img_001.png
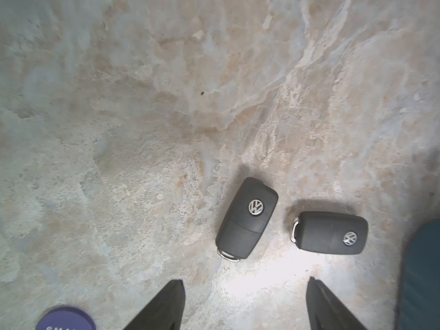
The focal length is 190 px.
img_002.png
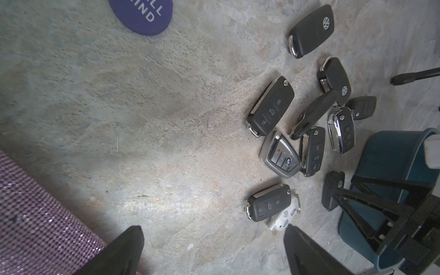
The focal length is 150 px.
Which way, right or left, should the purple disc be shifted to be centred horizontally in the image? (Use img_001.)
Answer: right
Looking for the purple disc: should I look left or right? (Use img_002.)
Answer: left
